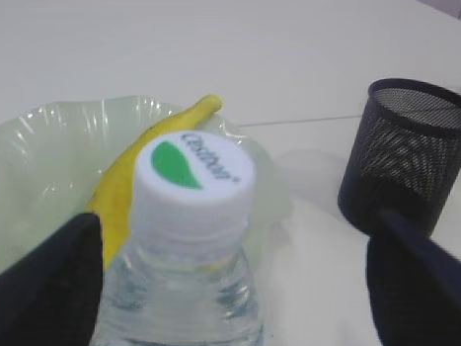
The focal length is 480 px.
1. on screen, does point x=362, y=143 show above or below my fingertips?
above
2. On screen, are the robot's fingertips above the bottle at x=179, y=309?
yes
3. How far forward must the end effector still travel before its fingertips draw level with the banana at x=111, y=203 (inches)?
6.2 in
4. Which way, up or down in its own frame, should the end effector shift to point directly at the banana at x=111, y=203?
down
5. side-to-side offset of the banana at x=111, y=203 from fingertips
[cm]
left by 7.4 cm
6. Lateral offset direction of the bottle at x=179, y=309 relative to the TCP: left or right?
left
